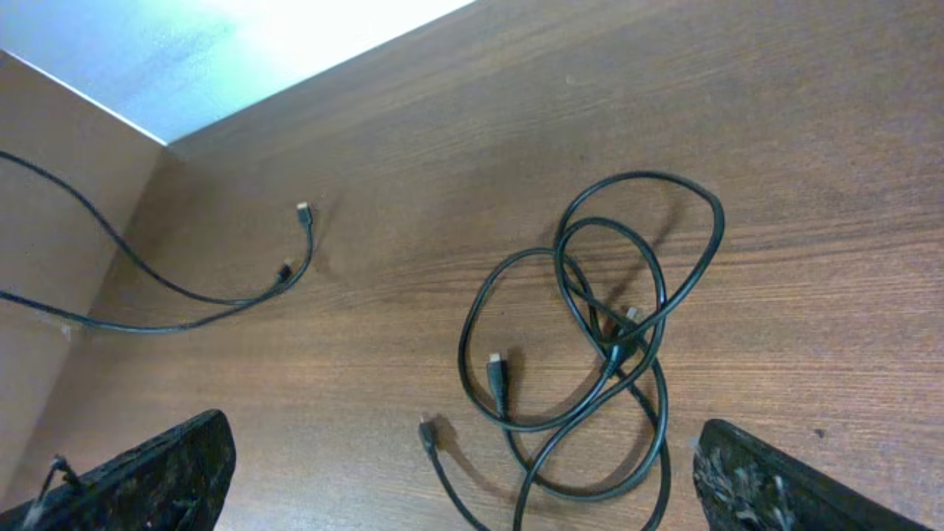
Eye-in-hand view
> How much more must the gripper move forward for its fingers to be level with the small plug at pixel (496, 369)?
23.8cm.
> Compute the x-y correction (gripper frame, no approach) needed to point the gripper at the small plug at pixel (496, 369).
Right: 2.1cm, then down: 16.2cm.
